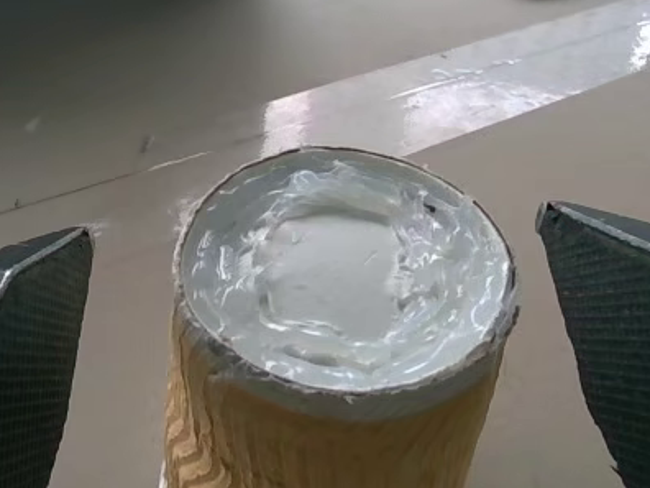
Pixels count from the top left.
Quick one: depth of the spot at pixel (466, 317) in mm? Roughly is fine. 90
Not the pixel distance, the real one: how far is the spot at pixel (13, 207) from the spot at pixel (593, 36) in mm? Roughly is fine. 305
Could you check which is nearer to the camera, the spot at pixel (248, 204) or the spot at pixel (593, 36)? spot at pixel (248, 204)
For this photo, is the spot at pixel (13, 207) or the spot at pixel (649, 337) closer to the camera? spot at pixel (649, 337)
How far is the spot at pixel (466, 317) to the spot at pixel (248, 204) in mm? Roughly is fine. 35
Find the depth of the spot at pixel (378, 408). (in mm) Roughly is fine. 82
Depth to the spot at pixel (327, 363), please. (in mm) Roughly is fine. 82
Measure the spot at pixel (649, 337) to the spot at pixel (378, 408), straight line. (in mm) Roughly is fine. 32
